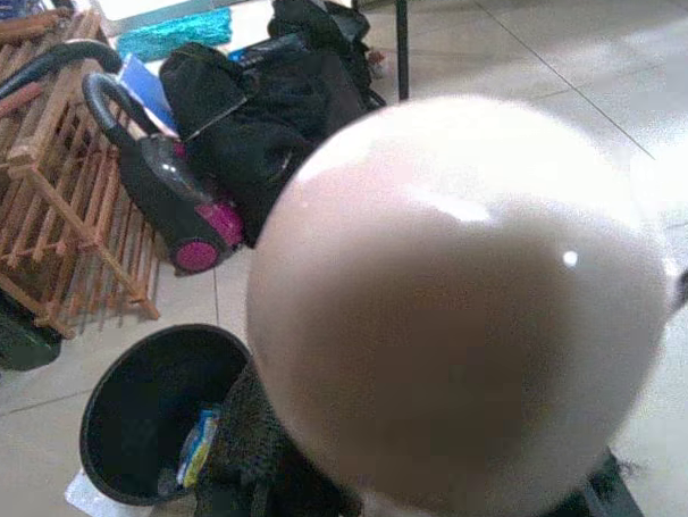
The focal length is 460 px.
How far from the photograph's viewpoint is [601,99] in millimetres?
1249

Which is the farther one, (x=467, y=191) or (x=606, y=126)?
(x=606, y=126)

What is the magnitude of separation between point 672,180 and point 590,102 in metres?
0.324

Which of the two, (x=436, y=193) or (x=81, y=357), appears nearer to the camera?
(x=436, y=193)

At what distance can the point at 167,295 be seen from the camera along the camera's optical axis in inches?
41.70

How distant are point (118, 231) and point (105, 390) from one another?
54.2 centimetres

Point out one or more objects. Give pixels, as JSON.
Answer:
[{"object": "black bin", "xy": [157, 410]}]

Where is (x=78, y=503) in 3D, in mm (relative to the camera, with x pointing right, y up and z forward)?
(-453, -419, 795)

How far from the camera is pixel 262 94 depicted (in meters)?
0.961

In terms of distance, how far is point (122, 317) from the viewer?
3.420ft

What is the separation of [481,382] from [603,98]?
1454mm

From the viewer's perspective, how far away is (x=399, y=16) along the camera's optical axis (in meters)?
1.026

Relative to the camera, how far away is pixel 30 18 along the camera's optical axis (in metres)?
0.985

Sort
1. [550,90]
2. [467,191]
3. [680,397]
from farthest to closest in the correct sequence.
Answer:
[550,90] → [680,397] → [467,191]

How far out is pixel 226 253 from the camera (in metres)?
1.092

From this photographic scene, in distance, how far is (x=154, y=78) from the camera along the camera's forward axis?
3.645 feet

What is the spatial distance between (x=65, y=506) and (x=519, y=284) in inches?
39.24

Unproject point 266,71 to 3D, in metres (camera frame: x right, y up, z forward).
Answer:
(-0.195, 0.470, 1.163)
